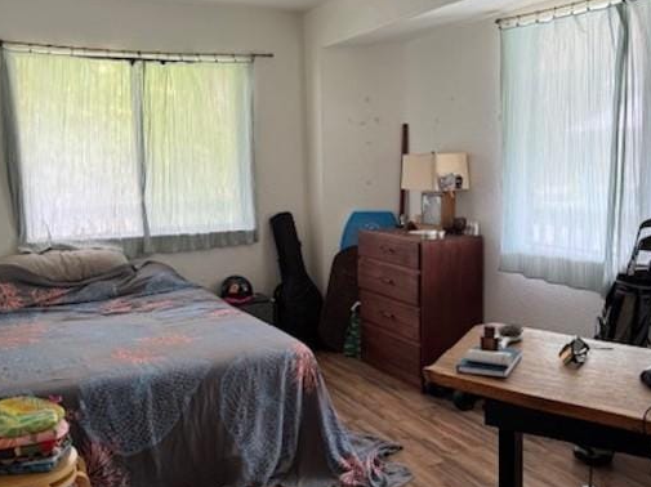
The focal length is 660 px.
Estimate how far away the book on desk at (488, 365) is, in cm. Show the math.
Edges: (457, 364), (518, 362)
Physical size ≈ 17.9 cm
Apparent size = √((518 - 457)² + (364 - 362)²) = 61 px
Distance = focal length × physical size / apparent size = 660 × 17.9 / 61 = 193.7 cm
